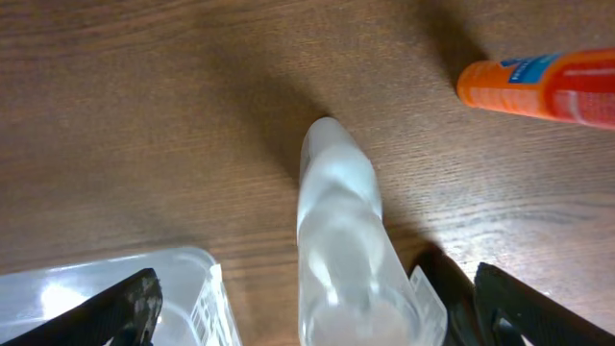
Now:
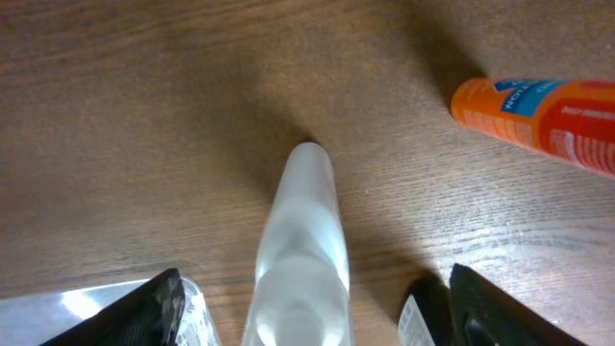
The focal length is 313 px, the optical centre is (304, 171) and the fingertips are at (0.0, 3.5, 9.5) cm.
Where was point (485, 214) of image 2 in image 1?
[485, 190]
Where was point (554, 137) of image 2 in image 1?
[558, 98]
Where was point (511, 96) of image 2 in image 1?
[517, 69]
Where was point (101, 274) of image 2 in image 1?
[118, 248]
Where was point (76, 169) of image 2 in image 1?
[100, 141]
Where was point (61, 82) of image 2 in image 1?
[91, 54]
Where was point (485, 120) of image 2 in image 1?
[492, 94]
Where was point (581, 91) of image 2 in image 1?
[583, 56]
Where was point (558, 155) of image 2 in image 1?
[561, 116]
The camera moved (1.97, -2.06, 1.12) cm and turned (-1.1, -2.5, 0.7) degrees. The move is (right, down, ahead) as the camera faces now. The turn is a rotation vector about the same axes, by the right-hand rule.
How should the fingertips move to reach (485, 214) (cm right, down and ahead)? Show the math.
Match in image 1: (485, 190)
Lens distortion: small
Corrected for the turn = (485, 190) rotated by (1.1, 2.5, -0.7) degrees = (504, 182)
Shift in y = 182 - 214 = -32 px
Pixels from centre = 182 - 171 = 11 px
Depth = (focal length * move down - pixels from centre * move ahead) / shift = (313 * (-2.06) - 11 * 1.12) / (-32) = (-644.78 - 12.32) / (-32) = -657.1 / (-32) = 20.5 cm
Right of the camera = (x - centre x) * depth / focal length = (485 - 304) * 20.5 / 313 = 11.9 cm
Down from the camera = (y - centre y) * depth / focal length = (214 - 171) * 20.5 / 313 = 2.8 cm
Offset = (right, down, depth) - fingertips = (11.9, 2.8, 20.5) - (0.0, 3.5, 9.5) = (11.9, -0.7, 11.0) cm
Between the fingers? no
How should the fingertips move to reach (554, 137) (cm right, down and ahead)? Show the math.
Match in image 1: (558, 98)
Lens distortion: small
Corrected for the turn = (558, 98) rotated by (1.1, 2.5, -0.7) degrees = (582, 85)
Shift in y = 85 - 137 = -52 px
Pixels from centre = 85 - 171 = -86 px
Depth = (focal length * move down - pixels from centre * move ahead) / shift = (313 * (-2.06) - (-86) * 1.12) / (-52) = (-644.78 - (-96.32)) / (-52) = -548.46 / (-52) = 10.5 cm
Right of the camera = (x - centre x) * depth / focal length = (554 - 304) * 10.5 / 313 = 8.4 cm
Down from the camera = (y - centre y) * depth / focal length = (137 - 171) * 10.5 / 313 = -1.1 cm
Offset = (right, down, depth) - fingertips = (8.4, -1.1, 10.5) - (0.0, 3.5, 9.5) = (8.4, -4.6, 1.0) cm
Between the fingers? no
